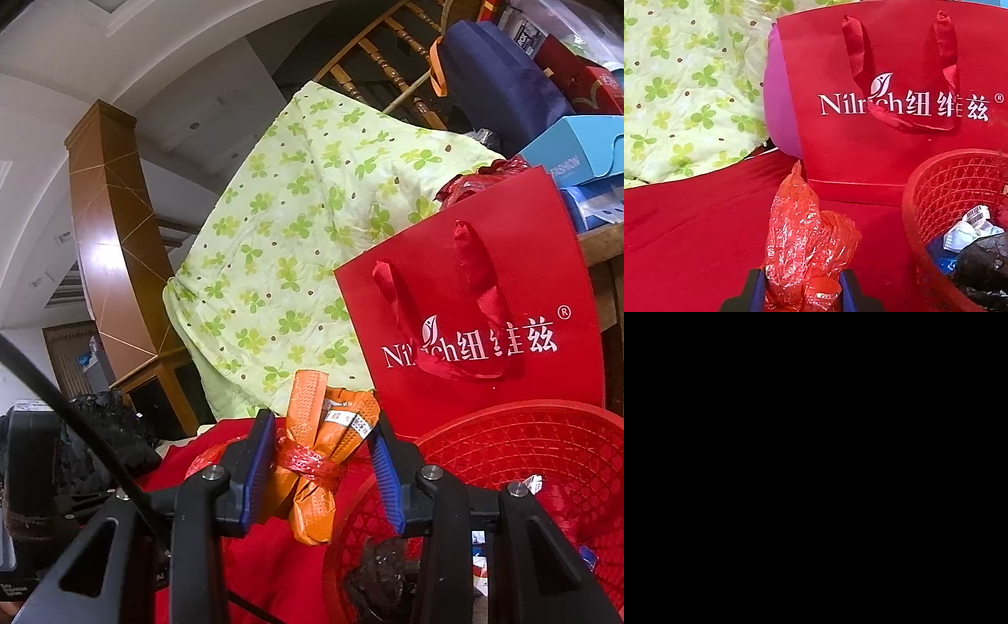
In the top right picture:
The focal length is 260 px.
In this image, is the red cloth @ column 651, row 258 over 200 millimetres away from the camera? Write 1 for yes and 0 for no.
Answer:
1
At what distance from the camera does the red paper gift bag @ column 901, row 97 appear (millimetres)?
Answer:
Close to 354 millimetres.
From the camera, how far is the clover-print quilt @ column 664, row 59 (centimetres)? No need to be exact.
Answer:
84 centimetres, roughly.
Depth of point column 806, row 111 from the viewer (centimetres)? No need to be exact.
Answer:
42 centimetres.
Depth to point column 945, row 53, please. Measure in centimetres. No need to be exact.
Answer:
Close to 29 centimetres.
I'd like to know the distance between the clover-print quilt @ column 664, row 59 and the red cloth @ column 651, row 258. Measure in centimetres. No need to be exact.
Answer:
It comes to 76 centimetres.
